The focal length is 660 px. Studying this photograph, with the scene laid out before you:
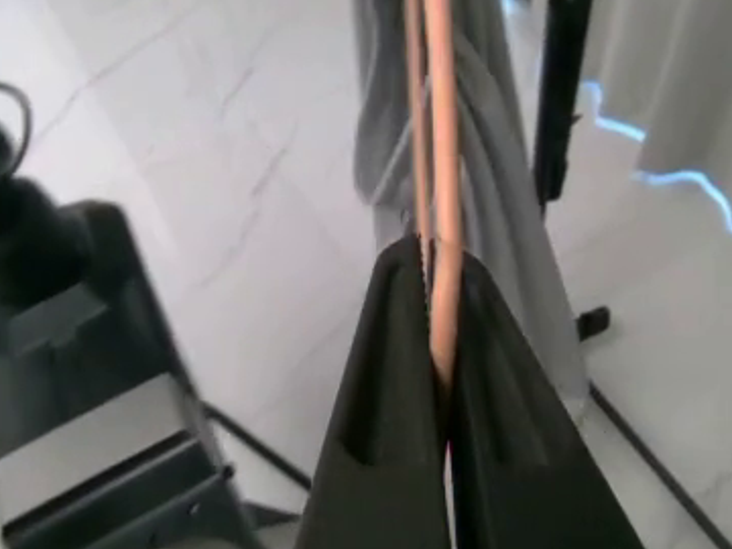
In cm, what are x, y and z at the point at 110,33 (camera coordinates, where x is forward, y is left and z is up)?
(217.9, 84.4, 79.6)

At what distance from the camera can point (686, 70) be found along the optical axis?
1293 millimetres

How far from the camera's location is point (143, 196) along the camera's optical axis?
1.688 metres

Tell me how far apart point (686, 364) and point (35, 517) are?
113.5cm

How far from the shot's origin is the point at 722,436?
1.125 metres

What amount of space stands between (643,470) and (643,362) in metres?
0.214

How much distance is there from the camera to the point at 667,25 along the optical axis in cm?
133.2

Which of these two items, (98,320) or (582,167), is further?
(582,167)

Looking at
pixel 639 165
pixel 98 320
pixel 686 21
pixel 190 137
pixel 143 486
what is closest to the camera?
pixel 143 486

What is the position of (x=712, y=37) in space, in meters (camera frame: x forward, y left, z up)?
(1.223, -0.649, 0.444)

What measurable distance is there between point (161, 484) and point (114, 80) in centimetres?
185.2

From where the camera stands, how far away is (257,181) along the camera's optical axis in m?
1.653

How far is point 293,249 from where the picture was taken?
1506 millimetres

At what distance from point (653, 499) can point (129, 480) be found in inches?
36.79

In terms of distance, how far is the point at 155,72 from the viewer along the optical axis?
2001mm

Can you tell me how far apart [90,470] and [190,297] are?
1.053 meters

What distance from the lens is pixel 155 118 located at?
1.866 meters

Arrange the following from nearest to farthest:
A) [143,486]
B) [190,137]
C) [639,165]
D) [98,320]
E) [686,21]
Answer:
1. [143,486]
2. [98,320]
3. [686,21]
4. [639,165]
5. [190,137]

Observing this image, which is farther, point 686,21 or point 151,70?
point 151,70

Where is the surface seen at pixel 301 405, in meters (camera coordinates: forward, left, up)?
(1.259, 0.123, -0.251)

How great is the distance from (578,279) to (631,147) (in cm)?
41.5

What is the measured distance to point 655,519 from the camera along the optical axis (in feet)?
3.463

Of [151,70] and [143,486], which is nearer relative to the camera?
[143,486]
